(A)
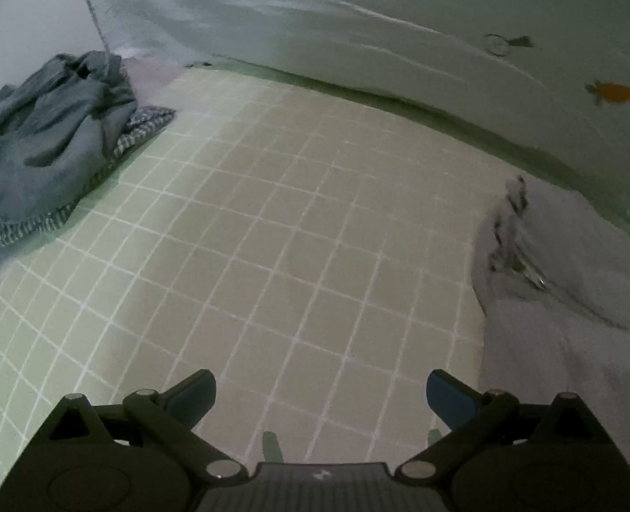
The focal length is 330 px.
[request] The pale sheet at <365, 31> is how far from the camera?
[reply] Around 12.4 inches.
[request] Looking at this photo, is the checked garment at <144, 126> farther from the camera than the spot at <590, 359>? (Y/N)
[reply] Y.
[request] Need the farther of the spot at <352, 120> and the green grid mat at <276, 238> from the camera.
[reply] The spot at <352, 120>.
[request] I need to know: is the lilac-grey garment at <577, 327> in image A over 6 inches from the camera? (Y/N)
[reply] Y.
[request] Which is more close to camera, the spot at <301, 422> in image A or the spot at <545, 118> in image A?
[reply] The spot at <301, 422> in image A.
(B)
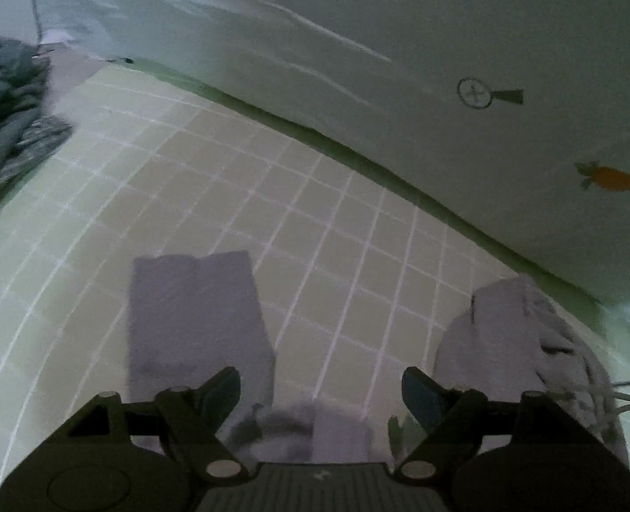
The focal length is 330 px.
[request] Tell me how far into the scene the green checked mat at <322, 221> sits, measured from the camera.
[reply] Around 11.5 inches.
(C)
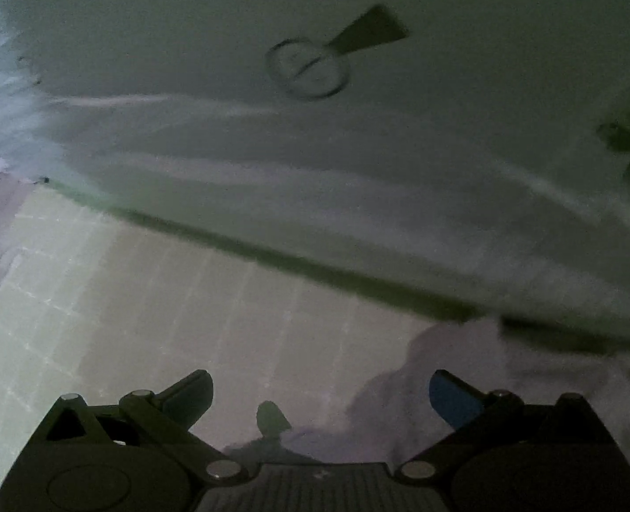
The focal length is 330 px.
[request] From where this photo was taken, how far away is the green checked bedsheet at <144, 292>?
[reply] Around 9.7 inches.
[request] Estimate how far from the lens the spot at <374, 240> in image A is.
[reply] Around 11.2 inches.
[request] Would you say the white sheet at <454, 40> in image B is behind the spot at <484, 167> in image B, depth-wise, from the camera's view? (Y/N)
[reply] N.
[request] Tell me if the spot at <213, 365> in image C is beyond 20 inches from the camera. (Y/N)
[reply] N.
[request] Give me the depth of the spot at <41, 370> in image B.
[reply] Around 6.6 inches.
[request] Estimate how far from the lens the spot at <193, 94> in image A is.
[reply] Around 17.0 inches.
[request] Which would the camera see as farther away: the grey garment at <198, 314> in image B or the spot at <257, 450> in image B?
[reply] The grey garment at <198, 314> in image B.
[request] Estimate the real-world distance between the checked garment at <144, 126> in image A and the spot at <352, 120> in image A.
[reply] Around 10.3 inches.
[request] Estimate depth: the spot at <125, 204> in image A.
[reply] Around 12.2 inches.
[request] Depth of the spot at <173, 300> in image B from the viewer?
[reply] Around 8.8 inches.
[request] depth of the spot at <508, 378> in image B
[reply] Around 9.5 inches.
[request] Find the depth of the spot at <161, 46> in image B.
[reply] Around 12.1 inches.
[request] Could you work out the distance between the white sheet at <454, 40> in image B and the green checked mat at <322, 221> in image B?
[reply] Around 7.5 inches.
